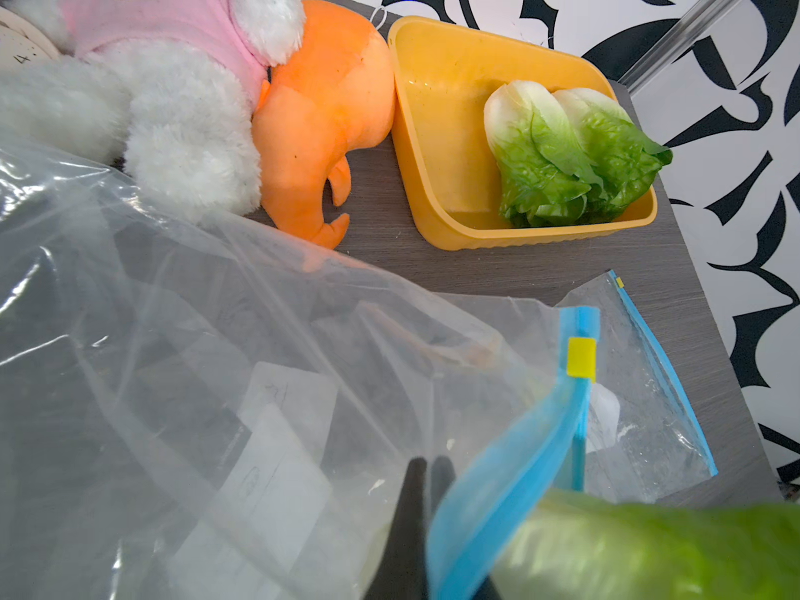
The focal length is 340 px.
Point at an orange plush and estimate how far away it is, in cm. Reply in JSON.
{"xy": [326, 111], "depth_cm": 27.8}
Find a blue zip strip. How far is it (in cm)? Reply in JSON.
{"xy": [622, 294], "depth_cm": 47.3}
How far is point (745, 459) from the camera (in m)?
0.482
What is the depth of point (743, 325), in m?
0.576
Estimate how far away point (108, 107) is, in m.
0.218
